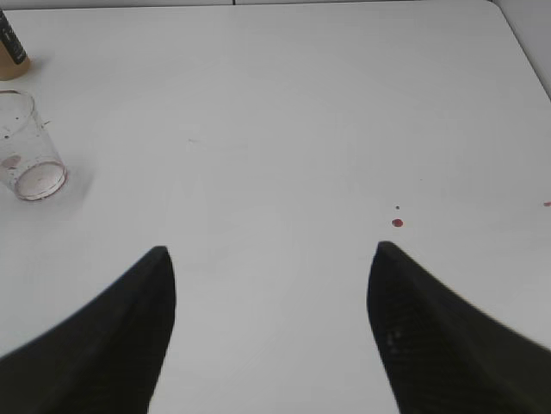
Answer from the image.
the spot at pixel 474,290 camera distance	13.7 inches
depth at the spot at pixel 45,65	22.0 inches
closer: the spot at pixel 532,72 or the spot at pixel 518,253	The spot at pixel 518,253
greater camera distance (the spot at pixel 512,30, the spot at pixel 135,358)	The spot at pixel 512,30
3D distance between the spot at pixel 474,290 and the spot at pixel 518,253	2.3 inches
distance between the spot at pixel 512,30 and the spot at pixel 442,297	23.8 inches
